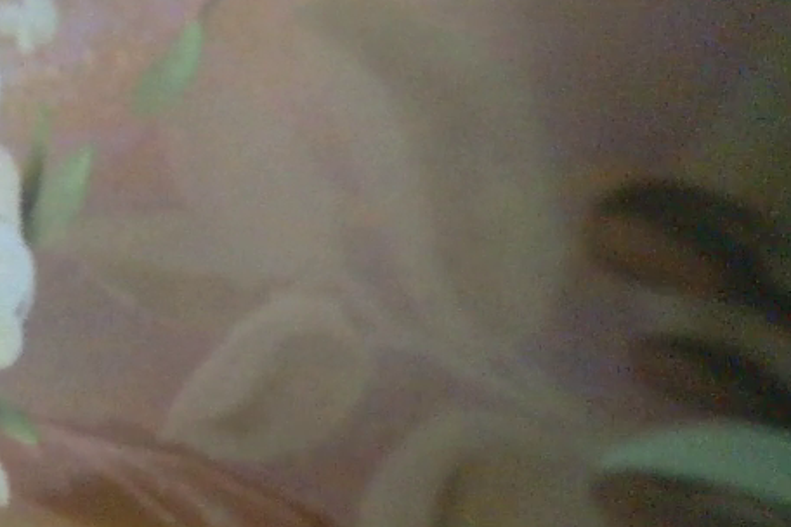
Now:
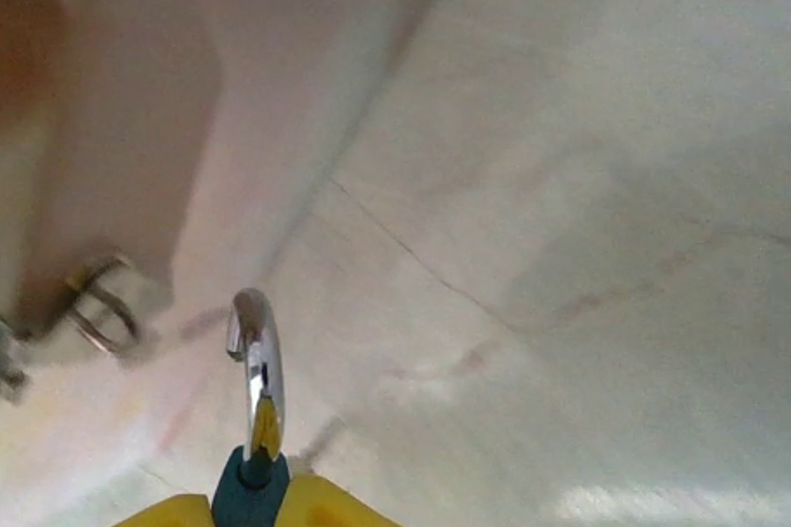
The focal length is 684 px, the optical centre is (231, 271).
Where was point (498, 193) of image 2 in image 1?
out of view
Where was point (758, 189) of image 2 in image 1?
out of view
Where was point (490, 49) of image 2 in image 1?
out of view
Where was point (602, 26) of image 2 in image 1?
out of view
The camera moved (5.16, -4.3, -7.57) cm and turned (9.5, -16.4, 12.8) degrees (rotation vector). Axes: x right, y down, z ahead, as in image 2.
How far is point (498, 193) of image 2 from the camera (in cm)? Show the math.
In image 1: out of view, so can't triangulate
Depth ≈ 11.1 cm
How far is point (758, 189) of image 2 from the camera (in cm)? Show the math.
In image 1: out of view, so can't triangulate
Depth ≈ 8.6 cm
